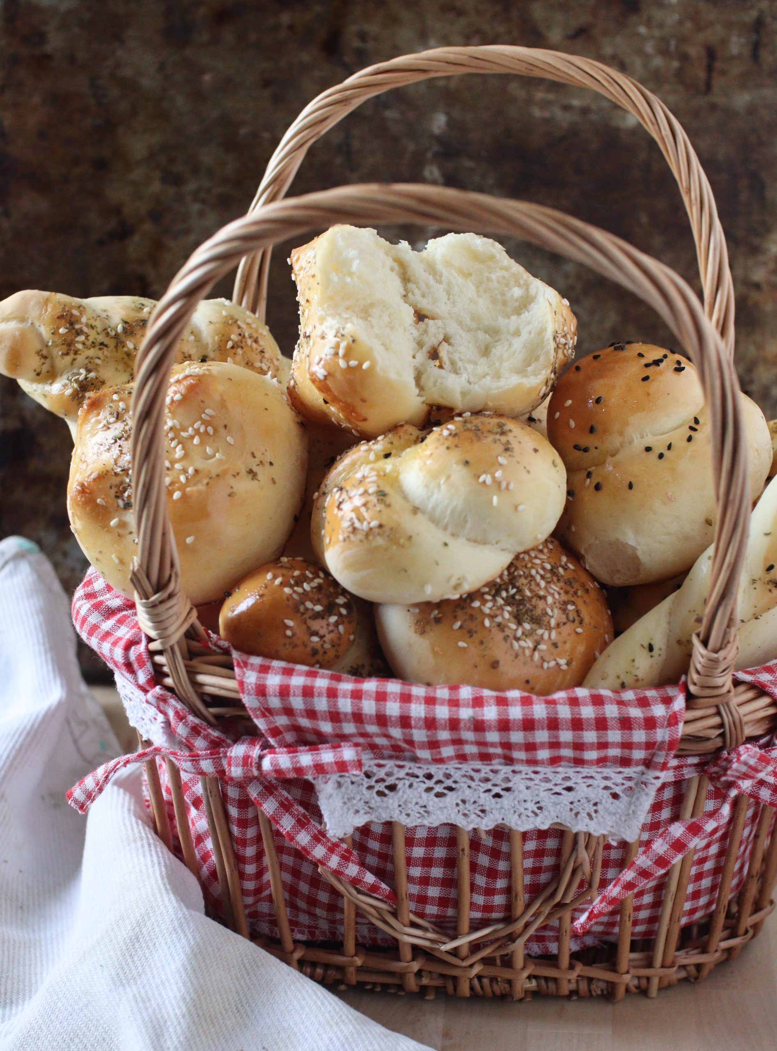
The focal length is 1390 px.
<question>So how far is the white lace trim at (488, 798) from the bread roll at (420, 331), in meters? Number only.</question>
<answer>0.181</answer>
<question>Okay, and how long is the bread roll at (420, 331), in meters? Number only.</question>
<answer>0.107</answer>
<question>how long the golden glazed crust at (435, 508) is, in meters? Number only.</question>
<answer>0.092</answer>
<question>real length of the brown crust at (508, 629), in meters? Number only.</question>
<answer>0.083</answer>
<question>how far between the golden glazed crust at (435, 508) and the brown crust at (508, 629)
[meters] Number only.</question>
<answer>0.053</answer>
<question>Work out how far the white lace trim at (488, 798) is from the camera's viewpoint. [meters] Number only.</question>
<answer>0.489</answer>
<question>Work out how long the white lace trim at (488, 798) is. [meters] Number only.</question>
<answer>0.118</answer>
